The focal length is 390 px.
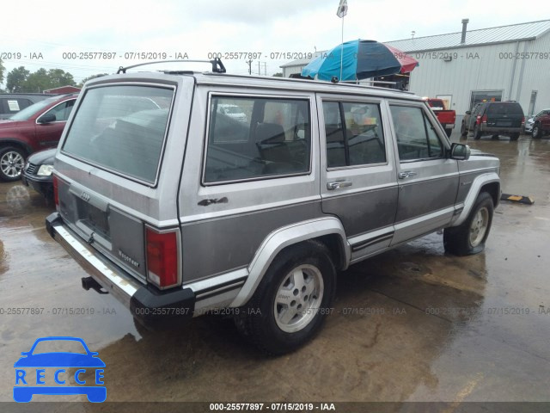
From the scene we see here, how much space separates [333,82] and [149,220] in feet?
5.79

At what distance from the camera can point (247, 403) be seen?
7.81 feet

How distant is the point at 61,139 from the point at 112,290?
1634mm

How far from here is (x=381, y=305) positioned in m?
3.53

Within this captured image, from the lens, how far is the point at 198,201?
2127 millimetres

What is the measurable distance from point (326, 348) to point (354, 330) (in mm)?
352

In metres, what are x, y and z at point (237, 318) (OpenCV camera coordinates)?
(-0.25, 0.74, 2.61)

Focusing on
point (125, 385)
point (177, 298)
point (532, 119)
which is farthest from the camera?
point (532, 119)

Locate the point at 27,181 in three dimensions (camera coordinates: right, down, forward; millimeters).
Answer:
(-3814, -378, 6086)

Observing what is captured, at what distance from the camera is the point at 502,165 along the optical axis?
11180 millimetres

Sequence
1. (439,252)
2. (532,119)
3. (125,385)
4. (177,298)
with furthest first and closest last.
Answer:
(532,119) → (439,252) → (125,385) → (177,298)

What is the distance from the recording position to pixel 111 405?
2.35m

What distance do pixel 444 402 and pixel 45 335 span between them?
111 inches

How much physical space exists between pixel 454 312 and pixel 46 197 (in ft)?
19.0

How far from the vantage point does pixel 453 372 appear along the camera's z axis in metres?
2.68

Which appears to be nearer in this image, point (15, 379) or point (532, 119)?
point (15, 379)

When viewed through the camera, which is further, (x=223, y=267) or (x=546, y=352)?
(x=546, y=352)

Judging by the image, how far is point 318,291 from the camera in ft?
9.73

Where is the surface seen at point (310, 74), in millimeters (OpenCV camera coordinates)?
(669, -2473, 7391)

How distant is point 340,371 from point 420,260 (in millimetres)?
2352

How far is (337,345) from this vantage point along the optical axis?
2943mm

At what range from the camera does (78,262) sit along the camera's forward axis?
2807mm
